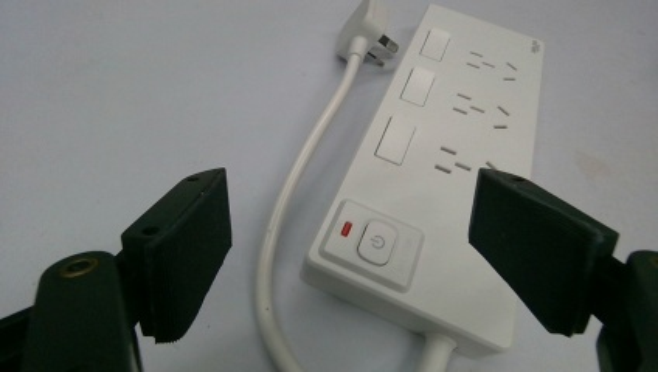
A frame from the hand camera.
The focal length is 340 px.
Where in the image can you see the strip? x=443, y=155
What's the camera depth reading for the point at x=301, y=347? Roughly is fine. Roughly 141mm.
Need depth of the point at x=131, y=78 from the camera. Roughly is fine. Roughly 206mm.
